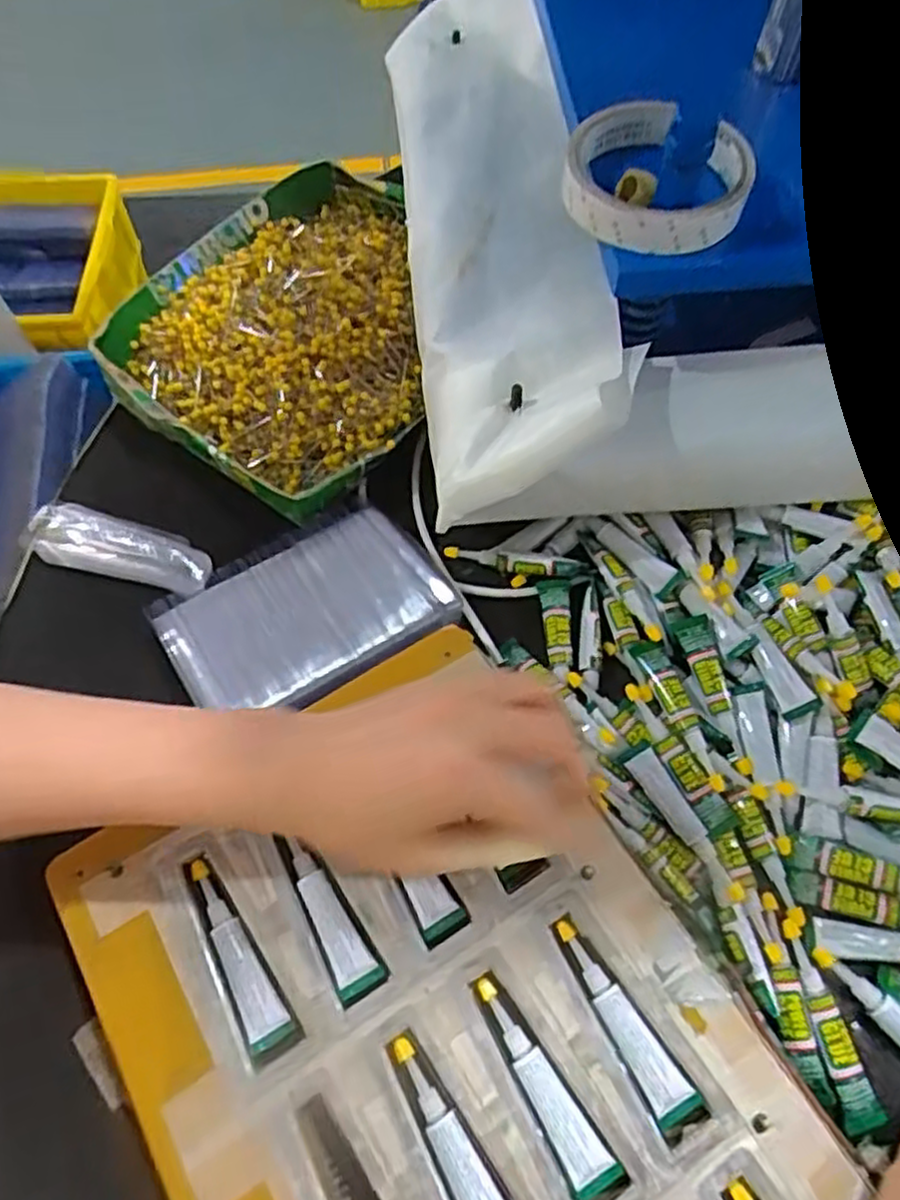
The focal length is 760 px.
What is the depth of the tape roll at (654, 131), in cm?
37.2
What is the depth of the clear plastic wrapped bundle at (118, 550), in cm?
45.8
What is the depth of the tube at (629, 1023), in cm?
32.3
